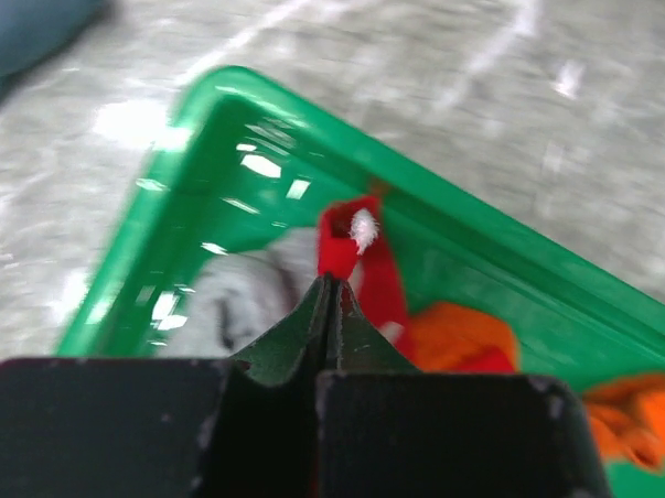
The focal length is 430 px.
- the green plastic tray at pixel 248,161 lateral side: Left.
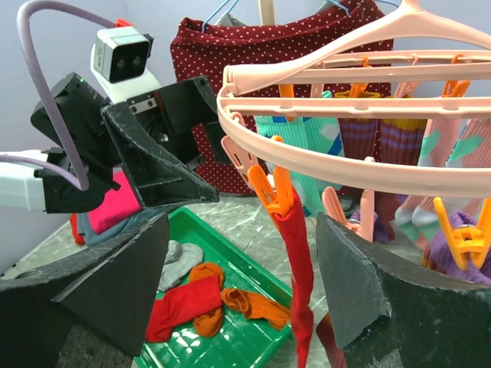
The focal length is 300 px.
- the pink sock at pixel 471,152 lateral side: Right.
